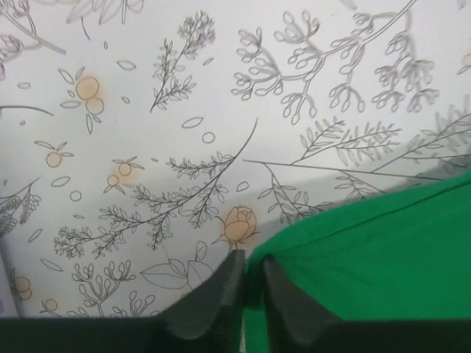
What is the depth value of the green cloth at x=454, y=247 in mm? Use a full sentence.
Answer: In camera coordinates, the green cloth at x=454, y=247 has a depth of 170 mm.
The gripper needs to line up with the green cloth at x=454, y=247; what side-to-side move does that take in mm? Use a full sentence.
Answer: The off-center distance of the green cloth at x=454, y=247 from the gripper centerline is 99 mm to the right.
